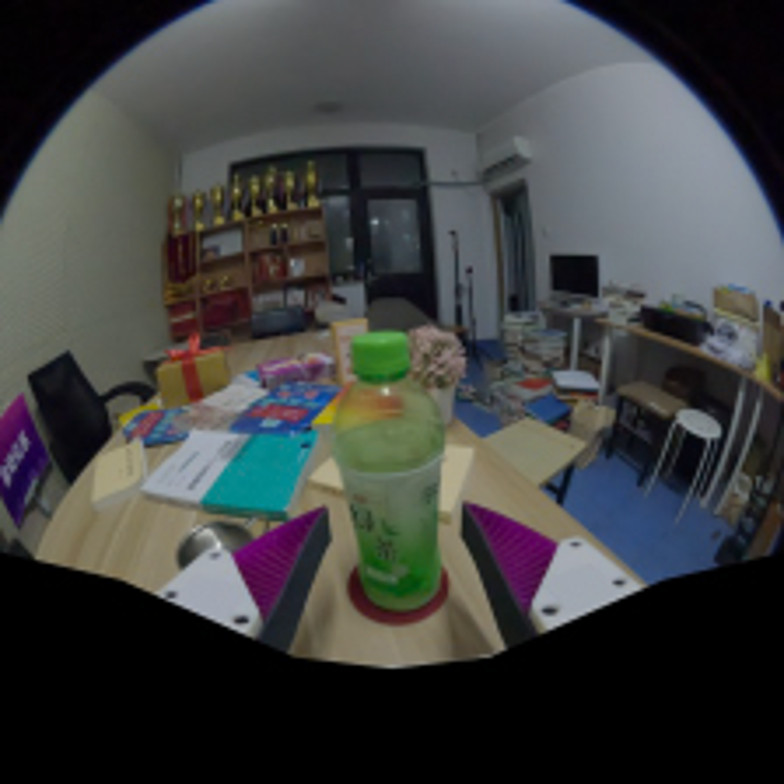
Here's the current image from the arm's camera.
Checking: how far is the round dark red coaster near 355,589 from my camera right now? Answer in centimetres. Reply in plain English.
Answer: Its depth is about 22.8 cm.
How much is the width of the green bottle near 386,428? Answer in centimetres. Reply in plain English.
Answer: Probably around 5.0 cm.
i need the depth for the teal book near 267,474
Answer in centimetres. Reply in plain English.
Answer: 37.6 cm or so.
quick check: the dark monitor near 575,274 or the green bottle near 386,428 closer to cam? Reply in plain English.
Answer: Going with the green bottle.
